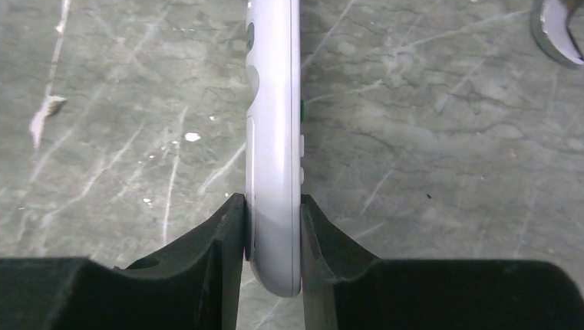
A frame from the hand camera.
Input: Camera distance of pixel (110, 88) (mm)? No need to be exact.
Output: 181
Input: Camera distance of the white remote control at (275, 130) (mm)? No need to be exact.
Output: 126
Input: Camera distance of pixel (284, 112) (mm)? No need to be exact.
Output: 126
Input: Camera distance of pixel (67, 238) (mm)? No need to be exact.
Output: 192
